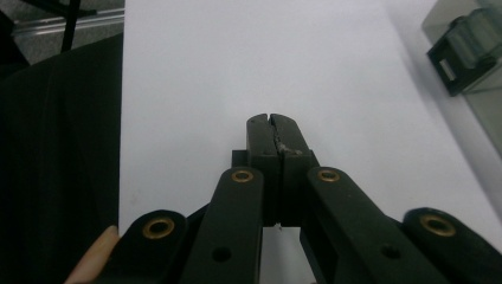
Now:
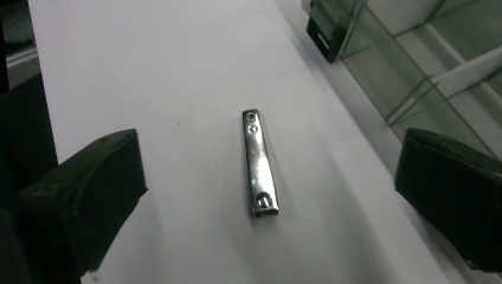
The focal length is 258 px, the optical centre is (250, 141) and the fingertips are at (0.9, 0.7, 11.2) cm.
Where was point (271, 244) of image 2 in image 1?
out of view
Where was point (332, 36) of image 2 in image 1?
[474, 65]
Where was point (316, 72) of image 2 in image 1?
[430, 103]
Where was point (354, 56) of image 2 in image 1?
[482, 94]
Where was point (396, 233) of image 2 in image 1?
out of view
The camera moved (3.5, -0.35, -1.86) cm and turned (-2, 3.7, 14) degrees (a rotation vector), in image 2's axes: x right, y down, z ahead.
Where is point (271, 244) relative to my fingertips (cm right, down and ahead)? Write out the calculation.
In image 1: out of view, so can't triangulate
Estimated depth: about 12.0 cm
Right of the camera = (x - centre x) * depth / focal length = (271 - 250) * 12.0 / 258 = 1.0 cm
Down from the camera = (y - centre y) * depth / focal length = (244 - 141) * 12.0 / 258 = 4.8 cm
Offset = (right, down, depth) - fingertips = (1.0, 4.8, 12.0) - (0.9, 0.7, 11.2) = (0.1, 4.1, 0.8) cm
Between the fingers? no
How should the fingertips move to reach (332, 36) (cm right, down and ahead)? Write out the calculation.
In image 1: (474, 65)
Lens distortion: small
Without the rotation = (474, 65) rotated by (2, -3.7, -14) degrees = (425, 11)
Parallax in x = 425 - 332 = 93 px
Pixels from centre = 425 - 250 = 175 px
Depth = (focal length * move right - pixels from centre * move ahead) / parallax = (258 * 3.5 - 175 * (-1.86)) / 93 = (903 - (-325.5)) / 93 = 1228.5 / 93 = 13.2 cm
Right of the camera = (x - centre x) * depth / focal length = (332 - 250) * 13.2 / 258 = 4.2 cm
Down from the camera = (y - centre y) * depth / focal length = (36 - 141) * 13.2 / 258 = -5.4 cm
Offset = (right, down, depth) - fingertips = (4.2, -5.4, 13.2) - (0.9, 0.7, 11.2) = (3.3, -6.1, 2.0) cm
Between the fingers? no
